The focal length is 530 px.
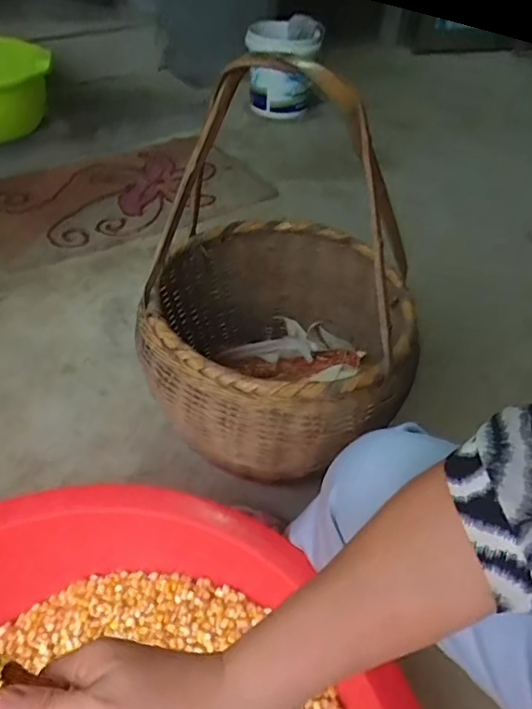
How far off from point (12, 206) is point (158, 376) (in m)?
1.01

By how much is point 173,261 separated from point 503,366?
29.82 inches

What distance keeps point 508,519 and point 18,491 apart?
82.1 centimetres

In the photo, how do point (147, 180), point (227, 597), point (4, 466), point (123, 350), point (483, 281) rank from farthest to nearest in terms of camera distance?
point (147, 180) > point (483, 281) > point (123, 350) > point (4, 466) > point (227, 597)

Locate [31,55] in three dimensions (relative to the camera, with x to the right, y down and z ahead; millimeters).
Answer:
(-608, -774, 1363)

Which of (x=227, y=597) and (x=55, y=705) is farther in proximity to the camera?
(x=227, y=597)

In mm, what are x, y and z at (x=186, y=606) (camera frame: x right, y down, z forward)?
(-100, 315, 660)

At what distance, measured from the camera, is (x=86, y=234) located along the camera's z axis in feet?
4.53

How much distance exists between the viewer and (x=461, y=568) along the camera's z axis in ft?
0.94

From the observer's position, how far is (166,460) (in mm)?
950

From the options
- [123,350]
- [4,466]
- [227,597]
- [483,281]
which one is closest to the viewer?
[227,597]

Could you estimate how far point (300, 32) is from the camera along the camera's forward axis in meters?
1.69

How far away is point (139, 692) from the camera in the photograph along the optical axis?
0.26m

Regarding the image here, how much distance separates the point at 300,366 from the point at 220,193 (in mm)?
961

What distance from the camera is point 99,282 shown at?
1270 mm

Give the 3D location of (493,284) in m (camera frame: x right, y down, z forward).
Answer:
(0.598, -0.185, 1.384)

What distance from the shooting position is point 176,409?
2.287 feet

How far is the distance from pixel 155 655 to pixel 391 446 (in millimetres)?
205

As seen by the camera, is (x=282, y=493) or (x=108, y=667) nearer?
(x=108, y=667)

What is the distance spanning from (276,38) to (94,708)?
75.21 inches

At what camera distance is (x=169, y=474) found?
0.94 metres

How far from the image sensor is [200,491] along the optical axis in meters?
0.94

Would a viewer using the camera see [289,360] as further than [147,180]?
No
